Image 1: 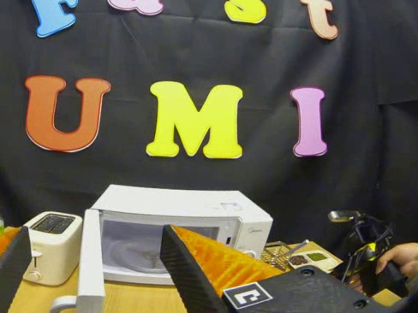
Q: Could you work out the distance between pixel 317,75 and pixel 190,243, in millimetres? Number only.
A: 1118
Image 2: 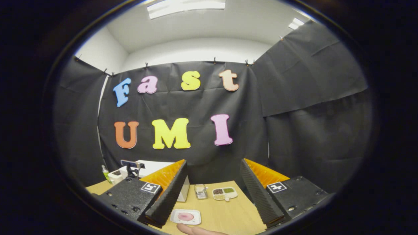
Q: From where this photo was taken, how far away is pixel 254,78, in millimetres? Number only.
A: 1066
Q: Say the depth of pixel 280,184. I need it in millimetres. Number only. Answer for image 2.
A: 60
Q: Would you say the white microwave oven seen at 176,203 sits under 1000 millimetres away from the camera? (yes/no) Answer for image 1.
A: yes
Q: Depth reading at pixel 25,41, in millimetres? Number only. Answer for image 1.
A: 778
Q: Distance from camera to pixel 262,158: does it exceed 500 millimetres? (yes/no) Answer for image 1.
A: yes
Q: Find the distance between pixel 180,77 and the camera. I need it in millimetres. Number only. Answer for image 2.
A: 992
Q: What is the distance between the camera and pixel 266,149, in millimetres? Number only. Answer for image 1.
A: 1032
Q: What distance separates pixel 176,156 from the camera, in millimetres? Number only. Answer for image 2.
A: 851
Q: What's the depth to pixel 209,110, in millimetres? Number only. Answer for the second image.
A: 967
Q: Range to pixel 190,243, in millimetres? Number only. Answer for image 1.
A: 145
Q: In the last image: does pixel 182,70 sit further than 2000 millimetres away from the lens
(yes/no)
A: no
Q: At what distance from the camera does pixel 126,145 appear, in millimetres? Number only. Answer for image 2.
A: 785
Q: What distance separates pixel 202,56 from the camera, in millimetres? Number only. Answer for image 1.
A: 966
